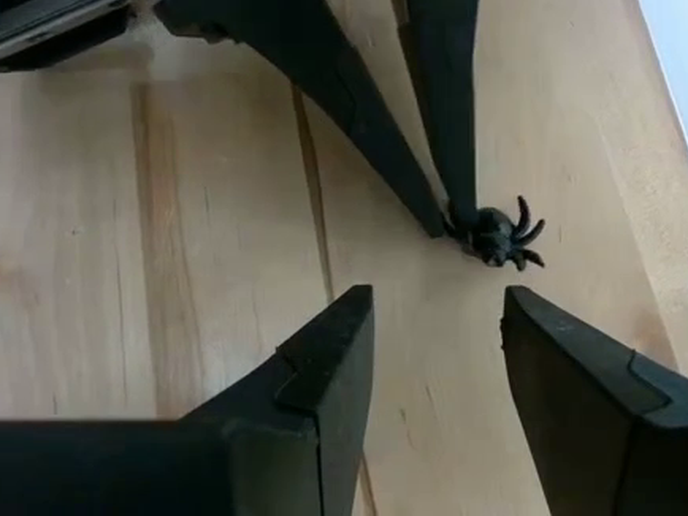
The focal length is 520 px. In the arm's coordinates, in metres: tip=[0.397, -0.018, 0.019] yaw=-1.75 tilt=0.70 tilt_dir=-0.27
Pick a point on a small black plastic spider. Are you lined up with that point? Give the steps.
Small black plastic spider: at (496, 239)
Where the gripper would land if lowered straight down: (433, 332)
Gap right in the picture ≈ 0.016 m
Gap up in the picture ≈ 0.022 m
Picture right, in the arm's axes = (cos(yaw), sin(yaw)) = (cos(-1.75), sin(-1.75)) = (-0.178, -0.984)
Picture up, in the arm's axes = (-sin(yaw), cos(yaw)) = (0.984, -0.178)
Move = gap right × picture right + gap up × picture up = 0.016 × (-0.178, -0.984) + 0.022 × (0.984, -0.178) = (0.019, -0.020) m
Goal = tip + move = (0.397, -0.018) + (0.019, -0.020) = (0.416, -0.038) m
Length of the move = √(0.019² + (-0.020)²) = 0.028 m
Lined up (within 0.02 m)? 0.028 ≥ 0.02, so no
